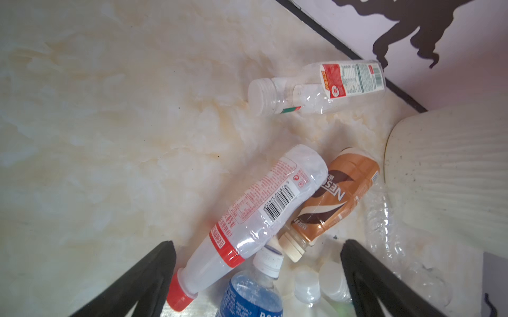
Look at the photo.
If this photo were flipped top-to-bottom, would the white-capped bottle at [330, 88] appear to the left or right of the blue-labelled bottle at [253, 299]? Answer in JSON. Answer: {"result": "right"}
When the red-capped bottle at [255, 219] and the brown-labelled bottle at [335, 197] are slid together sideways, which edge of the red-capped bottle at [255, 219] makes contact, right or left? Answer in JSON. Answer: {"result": "right"}
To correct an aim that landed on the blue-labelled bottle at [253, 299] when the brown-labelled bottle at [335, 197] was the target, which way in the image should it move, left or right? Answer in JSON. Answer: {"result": "right"}
